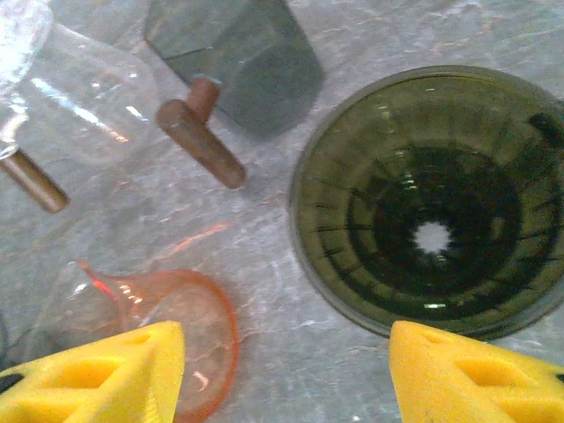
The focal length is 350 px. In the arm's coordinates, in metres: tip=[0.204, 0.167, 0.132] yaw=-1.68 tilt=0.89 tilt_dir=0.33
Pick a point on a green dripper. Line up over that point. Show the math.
Green dripper: at (370, 207)
Going straight down, the gripper lands at: (384, 332)
Offset right in the image ~ 0.006 m, after correcting for the viewing angle (in raw pixels, the point is left of the landing spot)
Offset up in the image ~ 0.061 m
Image right, in the arm's axes = (cos(yaw), sin(yaw)) = (cos(-1.68), sin(-1.68)) = (-0.109, -0.994)
Image up, in the arm's axes = (-sin(yaw), cos(yaw)) = (0.994, -0.109)
Move = offset right * image right + offset up * image up = 0.006 * (-0.109, -0.994) + 0.061 * (0.994, -0.109) = (0.060, -0.013) m
Goal = tip + move = (0.204, 0.167) + (0.060, -0.013) = (0.264, 0.154) m
Distance to move = sqrt(0.060**2 + (-0.013)**2) = 0.061 m
Lined up before moving (within 0.02 m)? 0.061 >= 0.02, so no
